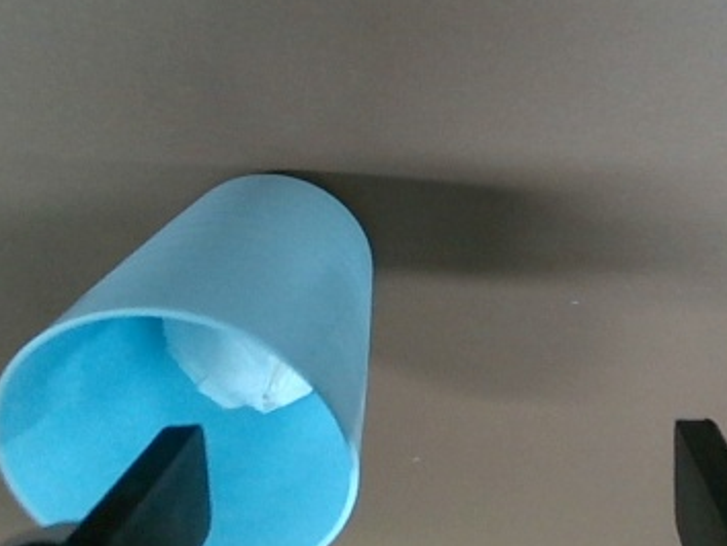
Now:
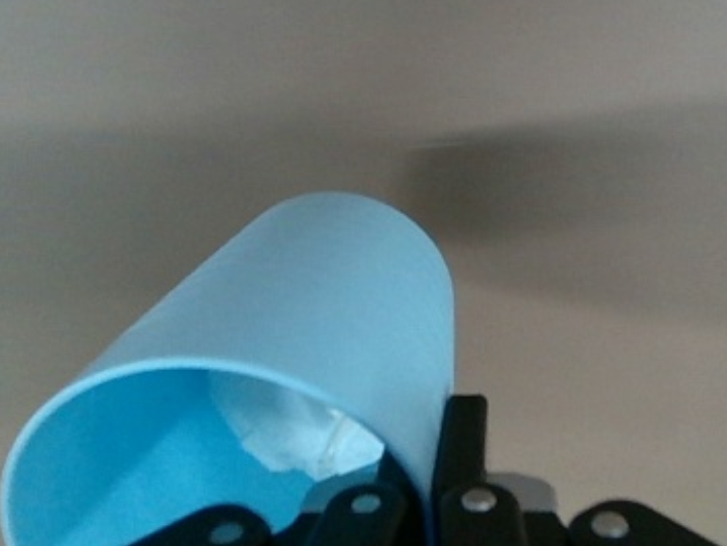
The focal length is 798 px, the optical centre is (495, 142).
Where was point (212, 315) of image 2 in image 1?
moved
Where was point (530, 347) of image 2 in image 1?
hidden
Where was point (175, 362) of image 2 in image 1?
moved
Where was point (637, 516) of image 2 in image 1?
on the gripper
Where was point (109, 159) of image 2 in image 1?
out of view
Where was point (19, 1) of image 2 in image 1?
out of view
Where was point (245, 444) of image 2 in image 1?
moved
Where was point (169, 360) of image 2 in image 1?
moved
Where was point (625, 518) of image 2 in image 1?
on the gripper
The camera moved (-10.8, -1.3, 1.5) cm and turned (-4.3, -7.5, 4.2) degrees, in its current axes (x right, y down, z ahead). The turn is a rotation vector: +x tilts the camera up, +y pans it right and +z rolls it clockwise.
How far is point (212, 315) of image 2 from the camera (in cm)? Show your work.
Same point in image 1: it moved, so can't triangulate
Estimated depth ~ 13.4 cm
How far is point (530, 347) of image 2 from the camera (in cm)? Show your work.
Same point in image 1: hidden, so can't triangulate
Estimated depth ~ 26.2 cm
